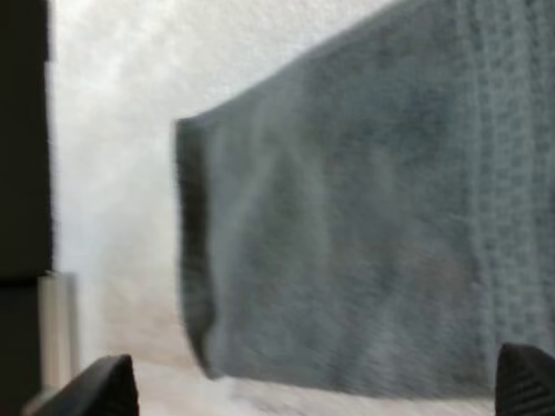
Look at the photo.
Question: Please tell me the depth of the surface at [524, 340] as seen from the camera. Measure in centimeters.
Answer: 20.5 cm

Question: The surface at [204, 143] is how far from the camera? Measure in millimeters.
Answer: 393 mm

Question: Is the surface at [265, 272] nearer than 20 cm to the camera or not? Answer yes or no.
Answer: no

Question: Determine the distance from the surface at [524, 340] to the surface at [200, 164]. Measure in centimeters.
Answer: 23.5 cm

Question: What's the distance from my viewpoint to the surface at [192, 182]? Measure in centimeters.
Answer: 40.1 cm

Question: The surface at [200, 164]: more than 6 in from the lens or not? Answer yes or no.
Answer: yes

